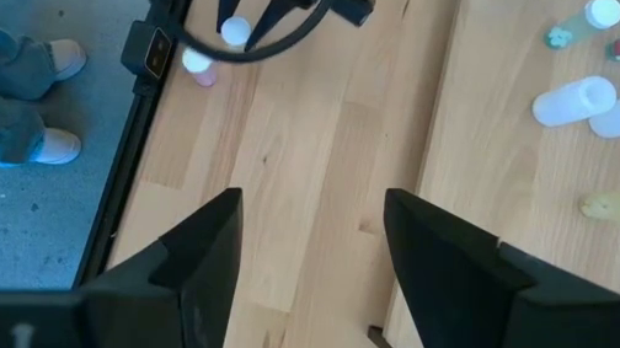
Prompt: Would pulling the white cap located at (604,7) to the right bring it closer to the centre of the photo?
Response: no

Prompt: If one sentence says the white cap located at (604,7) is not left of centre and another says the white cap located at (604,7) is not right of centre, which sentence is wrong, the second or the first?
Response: the second

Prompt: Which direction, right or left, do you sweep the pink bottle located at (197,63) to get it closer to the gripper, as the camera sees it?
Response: right

